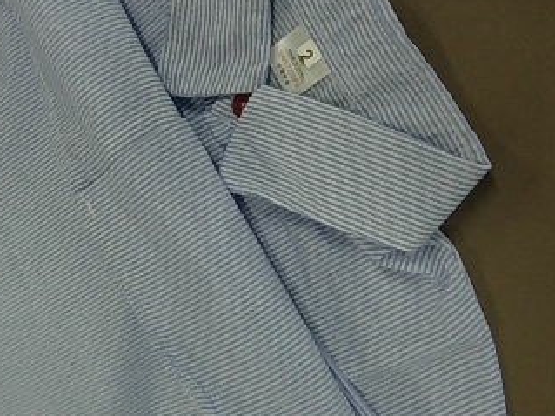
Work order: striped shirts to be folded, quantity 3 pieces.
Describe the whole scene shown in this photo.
A blue and white striped garment, which looks like a shirt, lies on a plain brown surface. A folded band of the same fabric sits near a white label printed with a number 2. A small dark red object peeks out beside the band.
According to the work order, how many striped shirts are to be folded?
The work order calls for 3 pieces to be folded.
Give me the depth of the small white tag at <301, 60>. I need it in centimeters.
Close to 34.4 cm.
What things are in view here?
Striped garment, white label, small red object, brown surface
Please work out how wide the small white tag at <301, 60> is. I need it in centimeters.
Close to 2.2 cm.
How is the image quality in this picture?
The image is a little soft and low in resolution, but the stripes are still clear.
